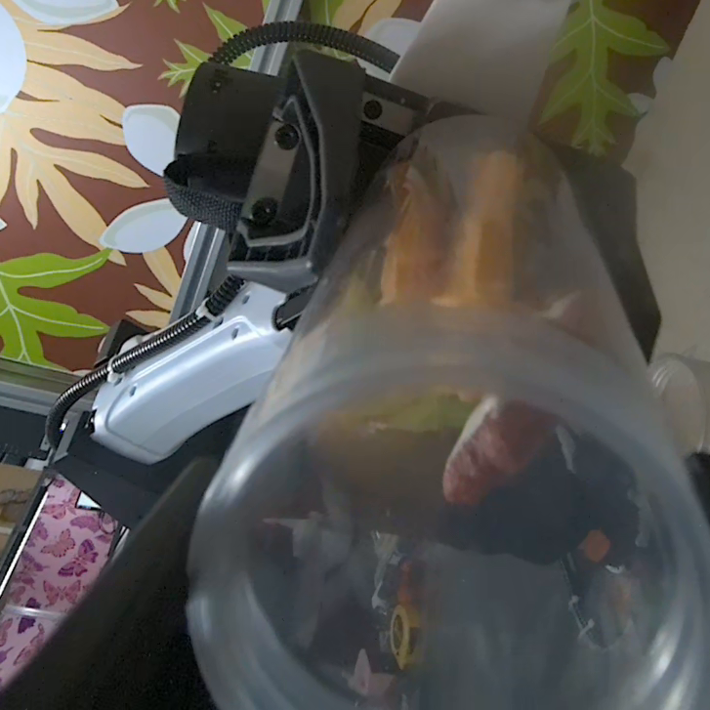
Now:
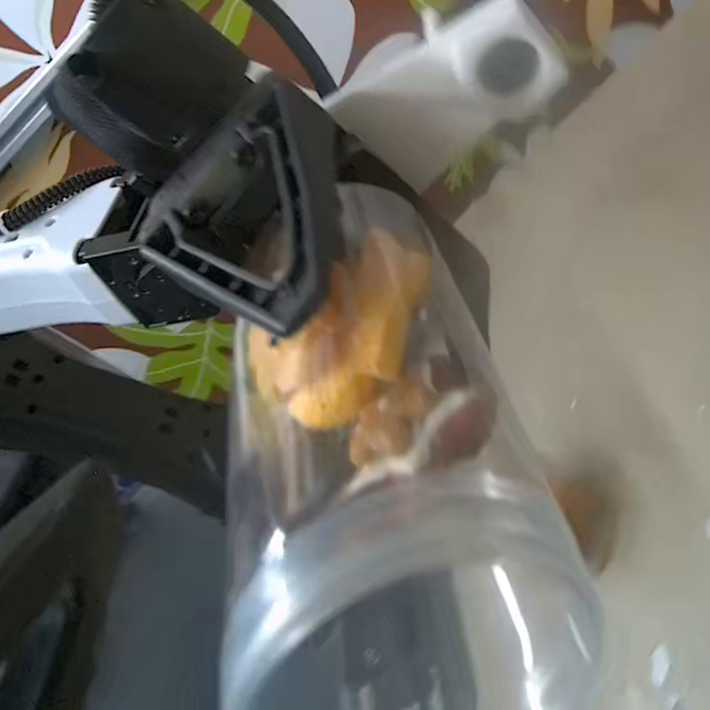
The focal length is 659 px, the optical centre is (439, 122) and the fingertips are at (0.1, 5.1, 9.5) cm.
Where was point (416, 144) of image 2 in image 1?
[482, 70]
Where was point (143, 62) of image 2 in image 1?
[229, 143]
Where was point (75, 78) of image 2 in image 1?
[182, 183]
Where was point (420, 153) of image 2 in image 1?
[491, 80]
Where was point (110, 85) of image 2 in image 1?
[216, 176]
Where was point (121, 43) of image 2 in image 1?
[205, 135]
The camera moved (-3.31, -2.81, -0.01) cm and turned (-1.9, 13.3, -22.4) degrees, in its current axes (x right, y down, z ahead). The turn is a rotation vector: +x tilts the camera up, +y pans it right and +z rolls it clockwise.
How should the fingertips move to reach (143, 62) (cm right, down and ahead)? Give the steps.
Match in image 1: (229, 143)
Lens distortion: small
With the camera's turn undone = (229, 143) rotated by (1.9, -13.3, 22.4) degrees = (61, 0)
Disparity in x = 61 - 143 = -82 px
Pixels from centre = 61 - 439 = -378 px
Depth = (focal length · move right - pixels from centre · move ahead) / disparity = (659 · (-3.31) - (-378) · (-0.01)) / (-82) = (-2181.29 - 3.78) / (-82) = -2185.07 / (-82) = 26.6 cm
Right of the camera = (x - centre x) · depth / focal length = (143 - 439) · 26.6 / 659 = -11.9 cm
Down from the camera = (y - centre y) · depth / focal length = (62 - 122) · 26.6 / 659 = -2.4 cm
Offset = (right, down, depth) - fingertips = (-11.9, -2.4, 26.6) - (0.1, 5.1, 9.5) = (-12.0, -7.5, 17.1) cm
Between the fingers? no
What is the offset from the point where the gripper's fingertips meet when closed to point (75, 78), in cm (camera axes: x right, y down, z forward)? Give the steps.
Match in image 1: (182, 183)
Lens distortion: small
With the camera's turn undone = (182, 183) rotated by (1.9, -13.3, 22.4) degrees = (-12, 20)
Disparity in x = -12 - 75 = -87 px
Pixels from centre = -12 - 439 = -451 px
Depth = (focal length · move right - pixels from centre · move ahead) / disparity = (659 · (-3.31) - (-451) · (-0.01)) / (-87) = (-2181.29 - 4.51) / (-87) = -2185.8 / (-87) = 25.1 cm
Right of the camera = (x - centre x) · depth / focal length = (75 - 439) · 25.1 / 659 = -13.9 cm
Down from the camera = (y - centre y) · depth / focal length = (78 - 122) · 25.1 / 659 = -1.7 cm
Offset = (right, down, depth) - fingertips = (-13.9, -1.7, 25.1) - (0.1, 5.1, 9.5) = (-14.0, -6.8, 15.6) cm
Between the fingers? no
